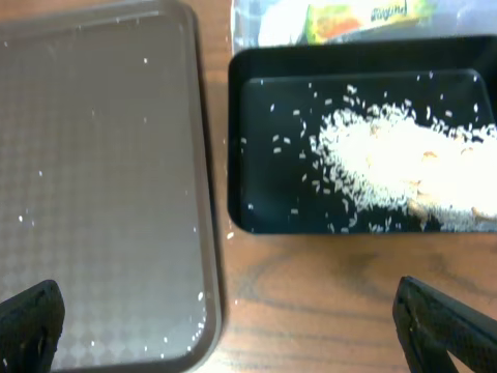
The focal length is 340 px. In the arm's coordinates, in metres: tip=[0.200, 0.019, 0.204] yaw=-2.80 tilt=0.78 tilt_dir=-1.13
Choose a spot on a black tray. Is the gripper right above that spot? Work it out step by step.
Black tray: at (471, 68)
Spot straight below the gripper: (247, 306)
Offset right in the image: about 0.232 m
Offset up in the image: about 0.226 m
Image right, in the arm's axes = (cos(yaw), sin(yaw)) = (cos(-2.80), sin(-2.80)) = (-0.942, -0.335)
Image up, in the arm's axes = (-sin(yaw), cos(yaw)) = (0.335, -0.942)
Move = offset right * image right + offset up * image up = 0.232 * (-0.942, -0.335) + 0.226 * (0.335, -0.942) = (-0.143, -0.291) m
Goal = tip + move = (0.200, 0.019) + (-0.143, -0.291) = (0.057, -0.272) m
Length of the move = sqrt((-0.143)^2 + (-0.291)^2) = 0.324 m
Lined up (within 0.02 m)? 0.324 >= 0.02, so no
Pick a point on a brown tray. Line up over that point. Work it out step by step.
Brown tray: at (66, 198)
Spot straight below the gripper: (247, 306)
Offset right in the image: about -0.182 m
Offset up in the image: about 0.103 m
Image right, in the arm's axes = (cos(yaw), sin(yaw)) = (cos(-2.80), sin(-2.80)) = (-0.942, -0.335)
Image up, in the arm's axes = (-sin(yaw), cos(yaw)) = (0.335, -0.942)
Move = offset right * image right + offset up * image up = -0.182 * (-0.942, -0.335) + 0.103 * (0.335, -0.942) = (0.206, -0.036) m
Goal = tip + move = (0.200, 0.019) + (0.206, -0.036) = (0.406, -0.017) m
Length of the move = sqrt(0.206^2 + (-0.036)^2) = 0.209 m
Lined up before the move (within 0.02 m)? 0.209 >= 0.02, so no
